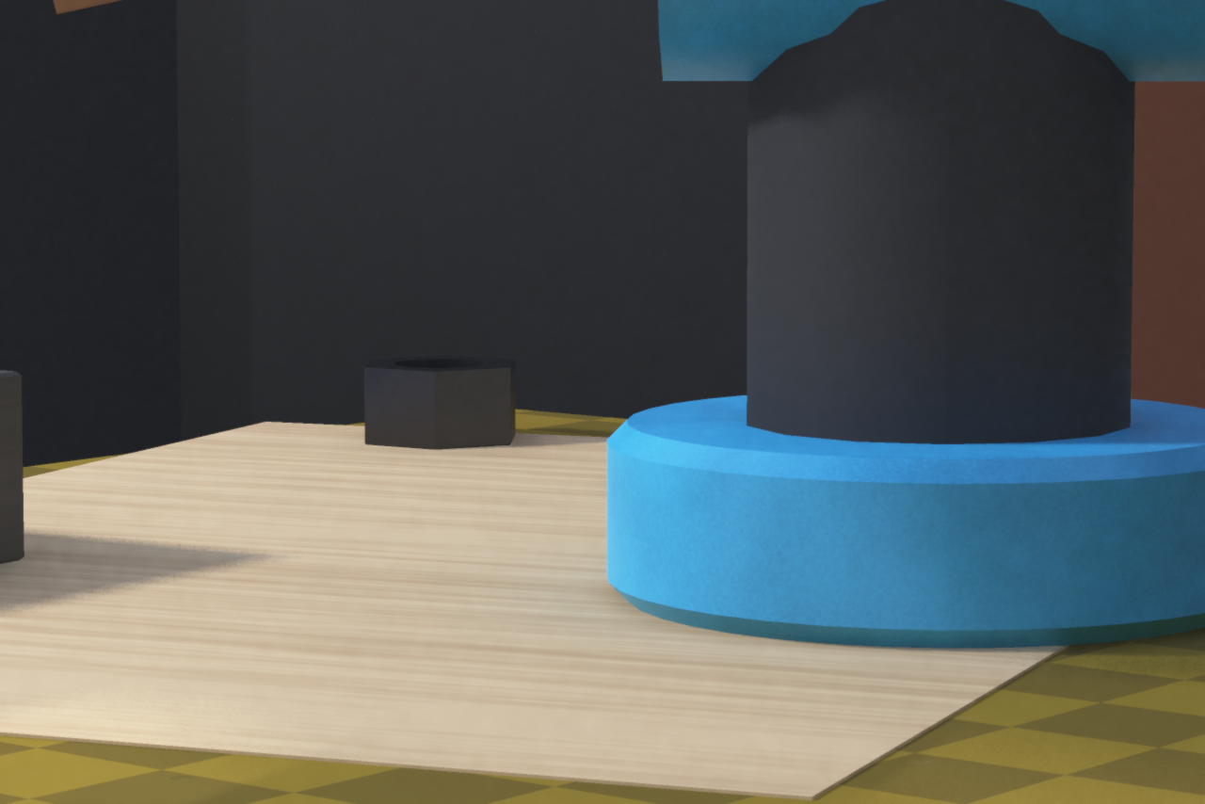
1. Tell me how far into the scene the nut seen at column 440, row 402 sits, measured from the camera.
Looks like 103.8cm.
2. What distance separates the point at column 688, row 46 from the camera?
Roughly 76.1cm from the viewpoint.
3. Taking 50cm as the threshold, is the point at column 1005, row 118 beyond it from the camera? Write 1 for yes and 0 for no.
1
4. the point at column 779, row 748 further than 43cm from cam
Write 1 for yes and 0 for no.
1
